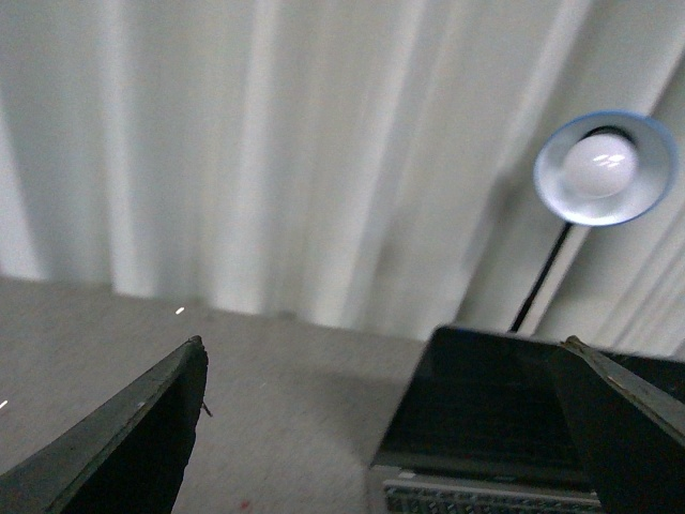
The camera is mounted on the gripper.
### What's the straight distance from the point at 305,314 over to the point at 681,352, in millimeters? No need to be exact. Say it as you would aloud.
Six hundred thirty-three millimetres

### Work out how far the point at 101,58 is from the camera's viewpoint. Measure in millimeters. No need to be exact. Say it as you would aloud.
Four hundred sixty-two millimetres

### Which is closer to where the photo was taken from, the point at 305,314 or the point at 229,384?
The point at 229,384

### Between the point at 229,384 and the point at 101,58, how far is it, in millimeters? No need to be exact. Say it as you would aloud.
Three hundred ninety-three millimetres

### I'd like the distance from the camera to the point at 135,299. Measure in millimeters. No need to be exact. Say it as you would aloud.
Six hundred nine millimetres

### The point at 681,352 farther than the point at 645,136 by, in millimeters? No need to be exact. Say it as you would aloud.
Three hundred eleven millimetres

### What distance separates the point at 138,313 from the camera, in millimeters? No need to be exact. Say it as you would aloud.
Five hundred eighty-two millimetres

